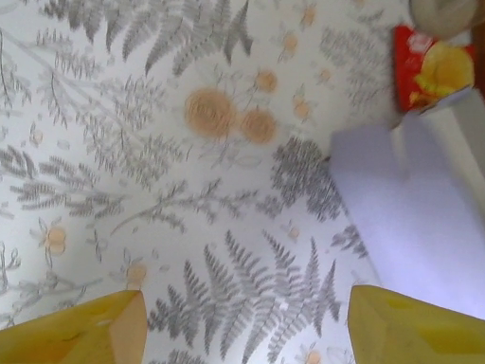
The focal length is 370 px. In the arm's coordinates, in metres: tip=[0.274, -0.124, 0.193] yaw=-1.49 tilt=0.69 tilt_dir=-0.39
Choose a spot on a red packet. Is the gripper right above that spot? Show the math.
Red packet: pixel (434, 68)
Where the gripper would land: (156, 257)
Error right in the picture ≈ 0.253 m
Error up in the picture ≈ 0.168 m
Picture right, in the arm's axes = (cos(yaw), sin(yaw)) = (cos(-1.49), sin(-1.49)) = (0.081, -0.997)
Picture up, in the arm's axes = (-sin(yaw), cos(yaw)) = (0.997, 0.081)
Move = error right × picture right + error up × picture up = 0.253 × (0.081, -0.997) + 0.168 × (0.997, 0.081) = (0.188, -0.239) m
Target = tip + move = (0.274, -0.124) + (0.188, -0.239) = (0.462, -0.363) m
Distance to move = √(0.188² + (-0.239)²) = 0.304 m
Lined up (within 0.02 m)? 0.304 ≥ 0.02, so no
